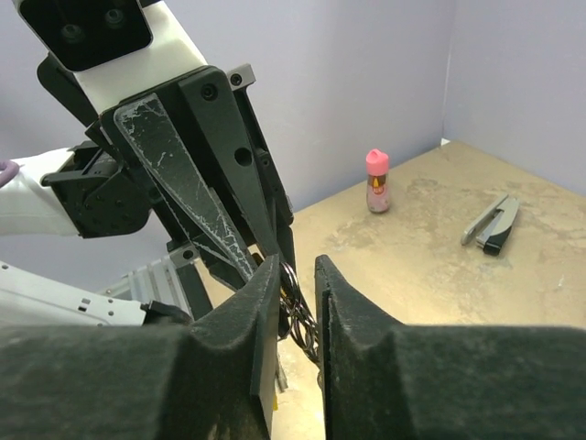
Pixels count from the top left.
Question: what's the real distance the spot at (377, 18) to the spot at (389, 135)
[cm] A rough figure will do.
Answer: 26 centimetres

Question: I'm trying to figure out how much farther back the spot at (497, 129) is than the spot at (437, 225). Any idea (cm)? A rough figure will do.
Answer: 11 centimetres

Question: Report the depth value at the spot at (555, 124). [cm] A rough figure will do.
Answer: 68 centimetres

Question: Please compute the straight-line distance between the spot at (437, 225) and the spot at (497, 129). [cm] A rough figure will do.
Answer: 30 centimetres

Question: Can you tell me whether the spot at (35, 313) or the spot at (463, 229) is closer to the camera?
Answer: the spot at (35, 313)

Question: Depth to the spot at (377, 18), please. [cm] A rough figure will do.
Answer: 69 centimetres

